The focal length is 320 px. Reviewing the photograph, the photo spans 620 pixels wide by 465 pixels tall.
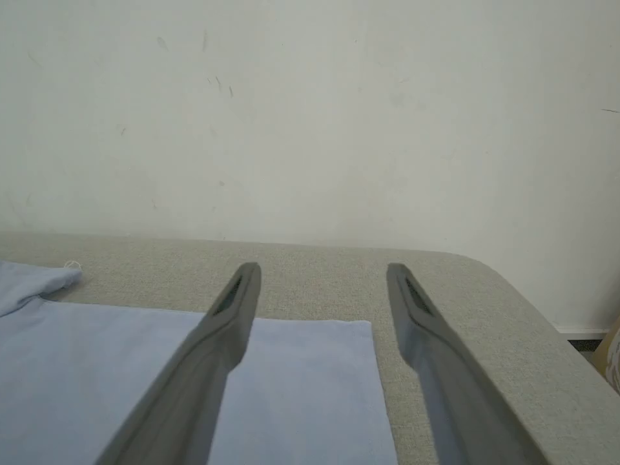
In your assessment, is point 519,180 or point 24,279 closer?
point 24,279

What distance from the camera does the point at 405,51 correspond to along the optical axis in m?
0.471

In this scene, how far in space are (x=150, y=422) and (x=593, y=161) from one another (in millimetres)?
768

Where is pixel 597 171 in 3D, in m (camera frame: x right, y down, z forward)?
(0.549, -0.117, 0.565)

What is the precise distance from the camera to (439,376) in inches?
2.71

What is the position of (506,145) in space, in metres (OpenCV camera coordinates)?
(0.348, -0.155, 0.543)

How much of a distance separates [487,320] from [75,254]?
0.497 meters

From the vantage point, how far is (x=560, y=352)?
31.6cm

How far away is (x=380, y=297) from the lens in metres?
0.353

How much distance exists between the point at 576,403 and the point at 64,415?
399mm

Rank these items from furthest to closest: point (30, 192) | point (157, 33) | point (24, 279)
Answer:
point (30, 192) → point (157, 33) → point (24, 279)

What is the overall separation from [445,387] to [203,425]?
2.04 inches

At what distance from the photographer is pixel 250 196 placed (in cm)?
58.2

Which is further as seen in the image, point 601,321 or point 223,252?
point 601,321

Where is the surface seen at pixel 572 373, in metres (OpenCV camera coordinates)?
(0.255, 0.138, 0.289)

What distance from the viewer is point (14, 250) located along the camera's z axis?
16.21 inches

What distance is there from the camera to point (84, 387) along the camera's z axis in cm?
23.4

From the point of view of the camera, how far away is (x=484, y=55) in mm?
474

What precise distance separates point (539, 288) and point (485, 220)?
0.816 feet

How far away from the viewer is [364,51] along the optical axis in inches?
18.56

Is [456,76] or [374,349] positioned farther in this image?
[456,76]

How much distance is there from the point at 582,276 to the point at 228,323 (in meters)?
0.883

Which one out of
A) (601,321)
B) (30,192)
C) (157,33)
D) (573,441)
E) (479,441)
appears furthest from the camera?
(601,321)
